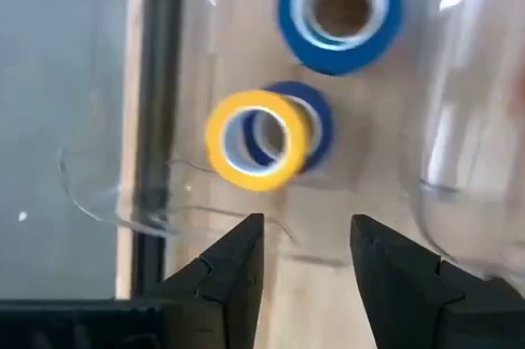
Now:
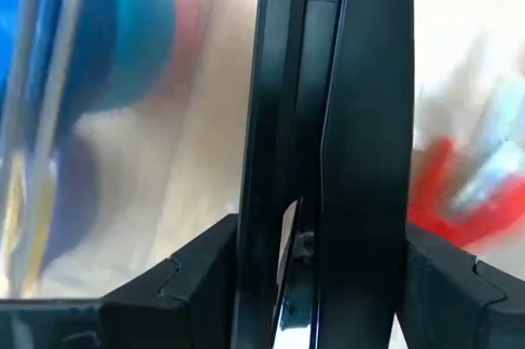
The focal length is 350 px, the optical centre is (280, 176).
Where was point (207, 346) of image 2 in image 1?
on the gripper
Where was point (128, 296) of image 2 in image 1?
on the gripper
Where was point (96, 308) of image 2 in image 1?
on the gripper
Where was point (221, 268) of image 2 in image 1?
on the gripper
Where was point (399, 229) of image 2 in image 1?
on the gripper
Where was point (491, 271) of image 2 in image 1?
on the gripper
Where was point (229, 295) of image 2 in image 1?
on the gripper
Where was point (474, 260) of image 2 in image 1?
on the gripper
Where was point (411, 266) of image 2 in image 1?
on the gripper
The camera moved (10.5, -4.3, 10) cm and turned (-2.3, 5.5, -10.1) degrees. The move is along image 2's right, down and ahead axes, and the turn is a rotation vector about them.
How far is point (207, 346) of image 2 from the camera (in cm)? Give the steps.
Match in image 1: it moves with the camera, so can't triangulate
Estimated depth ≈ 7.4 cm
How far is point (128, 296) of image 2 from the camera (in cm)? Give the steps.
Match in image 1: it moves with the camera, so can't triangulate
Estimated depth ≈ 5.9 cm
